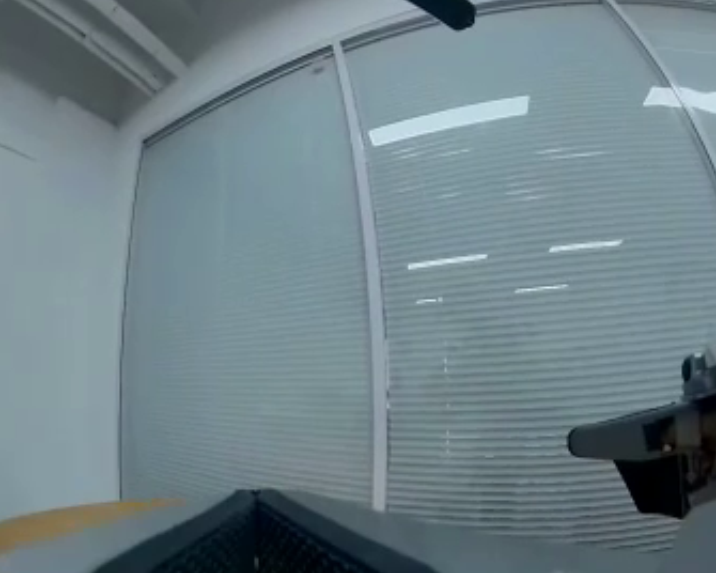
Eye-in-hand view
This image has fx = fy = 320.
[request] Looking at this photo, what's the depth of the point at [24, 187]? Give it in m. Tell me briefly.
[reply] It's about 0.960 m away.
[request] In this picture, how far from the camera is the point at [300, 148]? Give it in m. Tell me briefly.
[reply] Close to 1.168 m.
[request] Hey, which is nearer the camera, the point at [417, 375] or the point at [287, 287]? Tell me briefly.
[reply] The point at [417, 375] is closest.
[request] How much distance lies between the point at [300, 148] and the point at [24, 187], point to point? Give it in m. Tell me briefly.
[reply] Estimated: 1.280 m.
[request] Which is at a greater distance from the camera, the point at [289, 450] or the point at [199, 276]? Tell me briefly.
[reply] The point at [199, 276] lies farther out.
